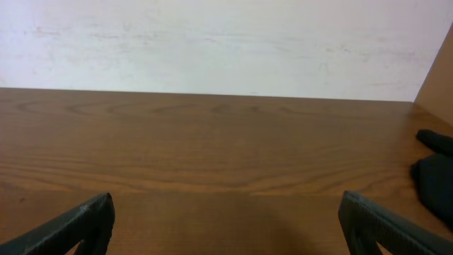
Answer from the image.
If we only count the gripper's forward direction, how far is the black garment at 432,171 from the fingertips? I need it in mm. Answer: 238 mm.
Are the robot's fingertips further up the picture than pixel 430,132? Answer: No.
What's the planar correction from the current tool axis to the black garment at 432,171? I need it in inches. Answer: Right 13.3 in, then down 5.9 in.
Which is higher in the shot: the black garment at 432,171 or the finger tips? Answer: The black garment at 432,171.
